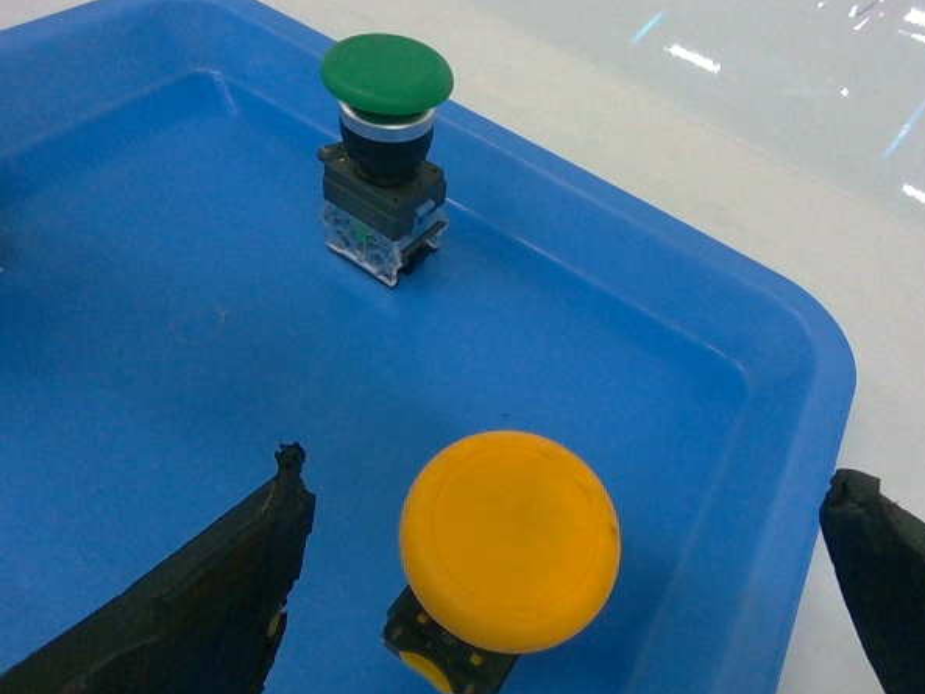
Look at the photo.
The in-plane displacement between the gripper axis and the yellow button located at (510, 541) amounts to 0.9 centimetres left and 0.8 centimetres down.
